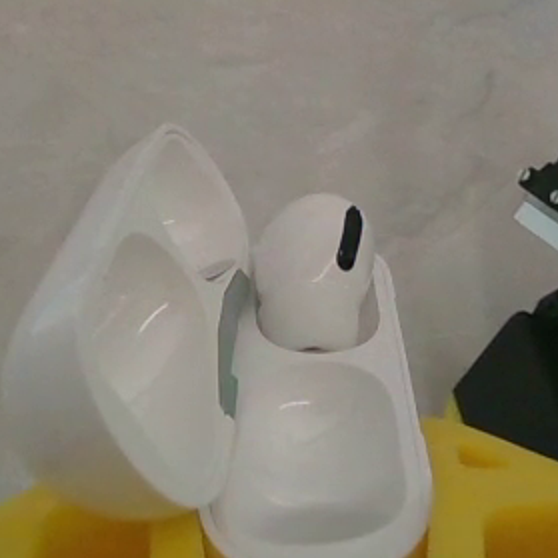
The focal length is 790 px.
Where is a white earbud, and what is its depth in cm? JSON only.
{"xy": [313, 255], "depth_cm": 9.5}
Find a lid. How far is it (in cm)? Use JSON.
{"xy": [123, 339], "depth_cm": 7.1}
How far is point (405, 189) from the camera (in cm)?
42.4
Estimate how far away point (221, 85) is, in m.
0.45
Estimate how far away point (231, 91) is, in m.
0.45
